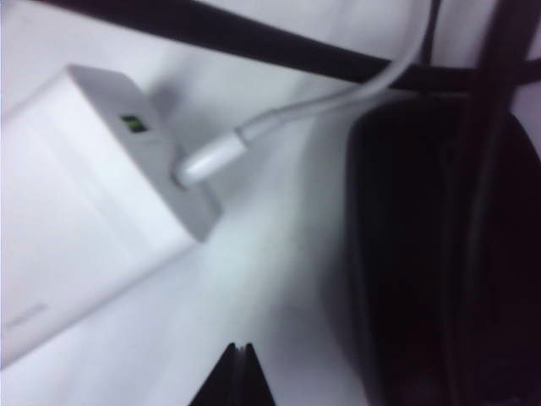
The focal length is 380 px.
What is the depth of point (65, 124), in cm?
7.8
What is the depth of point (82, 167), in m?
0.080
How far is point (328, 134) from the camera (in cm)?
13.0
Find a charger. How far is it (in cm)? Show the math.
Pixel: (85, 194)
Endpoints: (4, 117), (118, 291)
Apparent size = sqrt((118 - 4)^2 + (291 - 117)^2) = 208 px
Physical size ≈ 4.3 cm
Depth = focal length * physical size / apparent size = 380 * 4.3 / 208 = 7.9 cm
